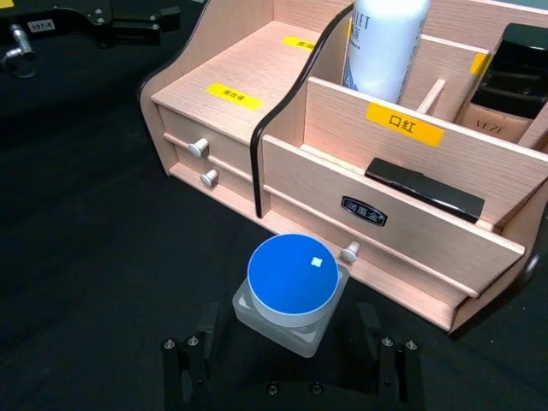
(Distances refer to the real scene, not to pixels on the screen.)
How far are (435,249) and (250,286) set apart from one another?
0.360 ft

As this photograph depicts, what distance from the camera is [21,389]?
212 mm

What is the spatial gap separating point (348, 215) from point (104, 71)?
1.357ft

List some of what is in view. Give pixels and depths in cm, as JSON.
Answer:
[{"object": "blue-lidded jar", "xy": [291, 277], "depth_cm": 19.7}]

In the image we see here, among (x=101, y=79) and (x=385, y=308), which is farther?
(x=101, y=79)

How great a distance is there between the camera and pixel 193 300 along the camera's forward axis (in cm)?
24.5

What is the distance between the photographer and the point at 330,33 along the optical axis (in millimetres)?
239

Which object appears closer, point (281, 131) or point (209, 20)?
point (281, 131)

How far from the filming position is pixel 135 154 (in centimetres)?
34.7

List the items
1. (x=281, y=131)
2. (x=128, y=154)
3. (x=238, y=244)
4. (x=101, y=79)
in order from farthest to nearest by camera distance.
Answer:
(x=101, y=79) > (x=128, y=154) > (x=238, y=244) > (x=281, y=131)

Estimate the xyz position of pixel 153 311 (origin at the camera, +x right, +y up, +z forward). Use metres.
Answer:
(-0.085, -0.076, 0.241)

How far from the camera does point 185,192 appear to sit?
0.311 meters

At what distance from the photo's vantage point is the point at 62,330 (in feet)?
0.767

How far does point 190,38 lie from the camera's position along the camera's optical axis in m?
0.278

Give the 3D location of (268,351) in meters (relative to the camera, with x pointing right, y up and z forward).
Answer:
(-0.002, -0.096, 0.222)

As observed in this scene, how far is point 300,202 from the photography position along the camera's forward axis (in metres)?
0.245

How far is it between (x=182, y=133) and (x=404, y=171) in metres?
0.176

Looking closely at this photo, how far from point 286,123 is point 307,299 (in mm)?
124
